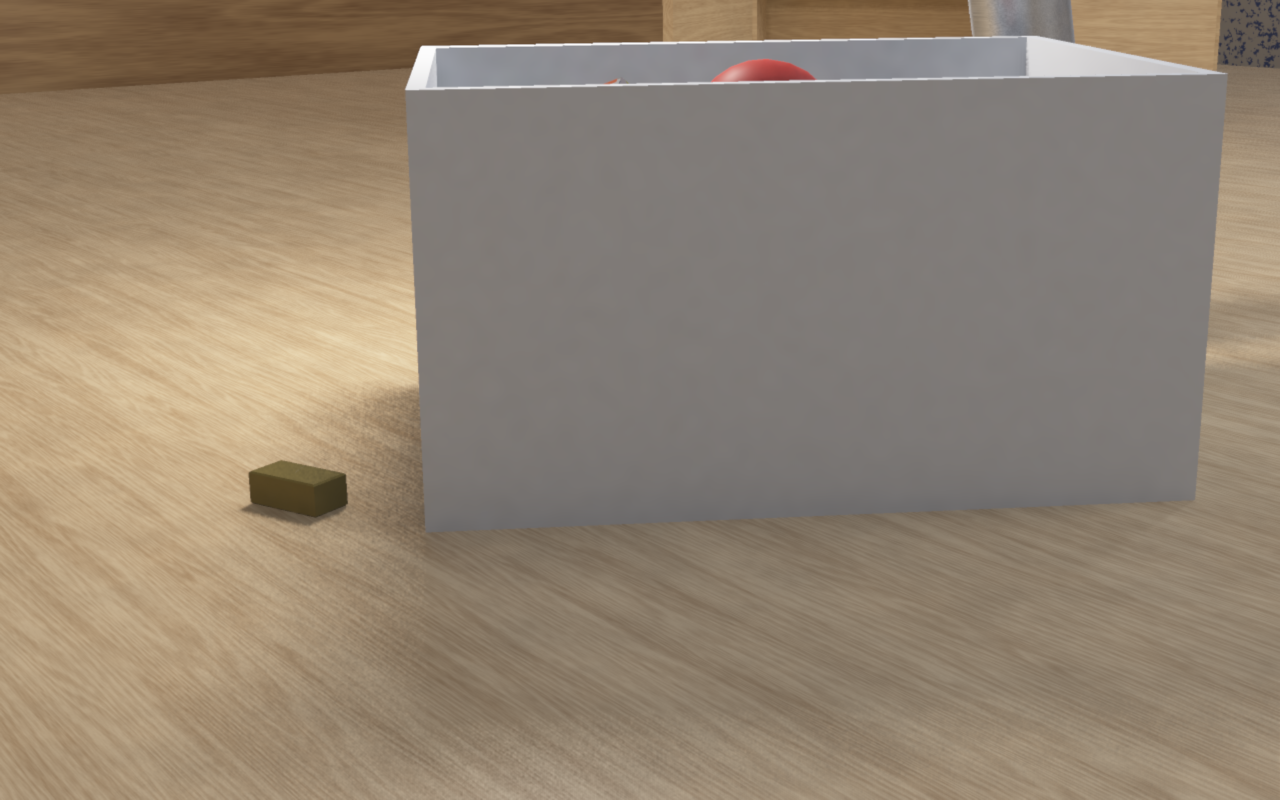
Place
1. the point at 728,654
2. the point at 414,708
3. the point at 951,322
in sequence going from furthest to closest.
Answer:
the point at 951,322
the point at 728,654
the point at 414,708

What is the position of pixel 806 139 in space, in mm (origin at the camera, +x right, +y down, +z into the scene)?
(80, -126, 845)

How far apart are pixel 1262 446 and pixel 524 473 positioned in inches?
17.15

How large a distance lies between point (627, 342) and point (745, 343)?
59 millimetres

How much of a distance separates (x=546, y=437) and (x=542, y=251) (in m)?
0.094

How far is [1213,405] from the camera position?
3.579ft

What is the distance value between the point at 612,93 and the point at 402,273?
28.68 inches

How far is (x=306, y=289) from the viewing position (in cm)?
146.9

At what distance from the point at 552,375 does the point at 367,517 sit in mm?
127

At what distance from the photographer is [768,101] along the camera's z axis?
2.752 ft

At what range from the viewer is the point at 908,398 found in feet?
2.904

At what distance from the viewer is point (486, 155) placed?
2.733 feet

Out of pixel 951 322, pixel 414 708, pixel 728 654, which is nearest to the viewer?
pixel 414 708

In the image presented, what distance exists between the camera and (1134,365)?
2.927 ft

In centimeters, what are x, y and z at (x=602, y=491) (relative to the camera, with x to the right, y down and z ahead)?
(-1.9, 4.6, 88.3)

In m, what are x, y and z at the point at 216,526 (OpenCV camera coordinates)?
(-0.216, 0.064, 0.892)

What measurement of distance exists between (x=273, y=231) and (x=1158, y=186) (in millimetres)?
1082

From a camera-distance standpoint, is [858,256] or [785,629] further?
[858,256]

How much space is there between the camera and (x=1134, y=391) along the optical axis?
89.6 centimetres

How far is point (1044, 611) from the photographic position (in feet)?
2.528

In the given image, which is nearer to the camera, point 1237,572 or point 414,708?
point 414,708

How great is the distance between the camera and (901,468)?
895 mm

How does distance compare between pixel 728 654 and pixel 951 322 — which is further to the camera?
pixel 951 322
